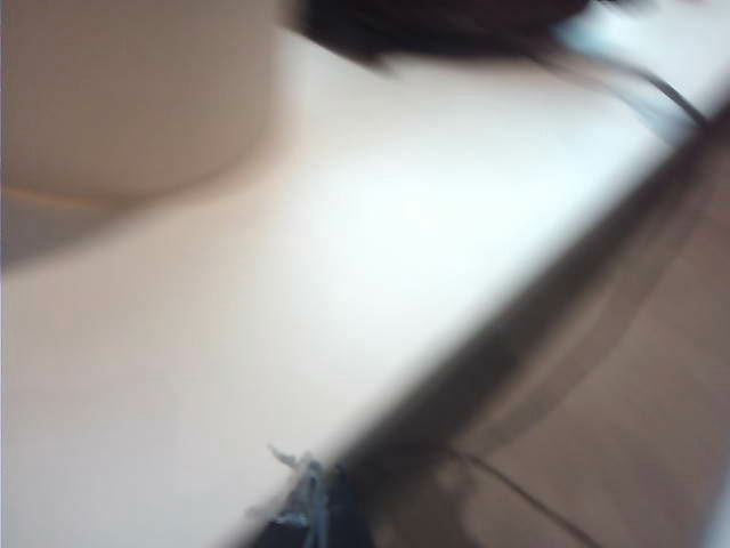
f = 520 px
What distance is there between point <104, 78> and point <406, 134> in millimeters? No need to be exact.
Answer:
185 millimetres
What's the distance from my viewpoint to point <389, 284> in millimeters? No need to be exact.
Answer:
242 millimetres
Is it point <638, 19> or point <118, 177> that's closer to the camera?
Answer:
point <118, 177>
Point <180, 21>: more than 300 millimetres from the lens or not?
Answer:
no
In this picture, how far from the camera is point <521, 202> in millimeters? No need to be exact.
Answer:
305 millimetres
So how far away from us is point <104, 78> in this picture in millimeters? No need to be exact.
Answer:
192 millimetres
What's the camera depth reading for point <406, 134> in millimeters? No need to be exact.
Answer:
332 millimetres
